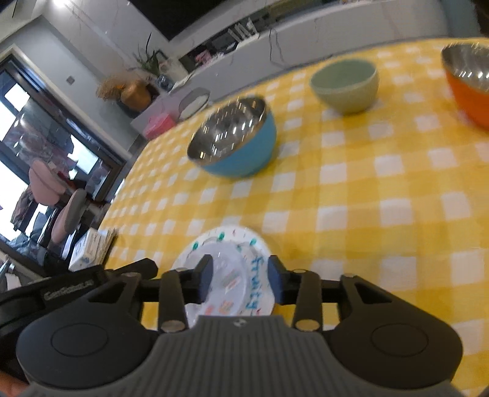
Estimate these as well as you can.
| the white printed plate at (227, 276) depth estimate | 0.21m |
| the surface at (173, 58) depth estimate | 1.68m |
| the surface at (336, 267) depth estimate | 0.18m |
| the surface at (144, 104) depth estimate | 2.03m |
| the surface at (276, 385) depth estimate | 0.04m |
| the surface at (55, 178) depth estimate | 1.21m |
| straight-line distance the white printed plate at (227, 276) to the surface at (173, 58) | 2.10m |
| camera range to the surface at (253, 78) | 1.52m |
